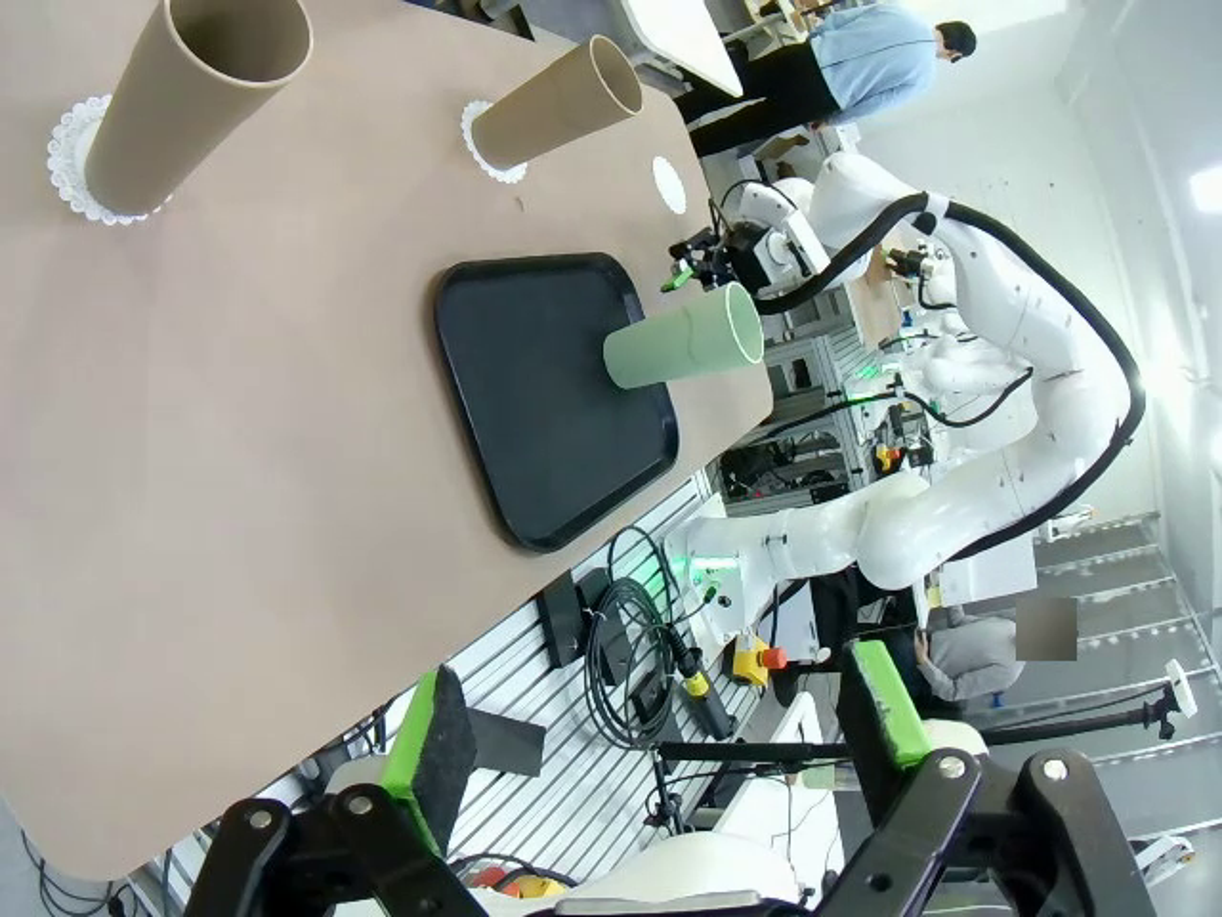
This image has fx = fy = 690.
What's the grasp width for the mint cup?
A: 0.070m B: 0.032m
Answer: A
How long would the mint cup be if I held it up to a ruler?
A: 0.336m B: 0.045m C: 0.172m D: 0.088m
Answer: C
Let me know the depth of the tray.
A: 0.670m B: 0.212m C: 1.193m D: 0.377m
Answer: A
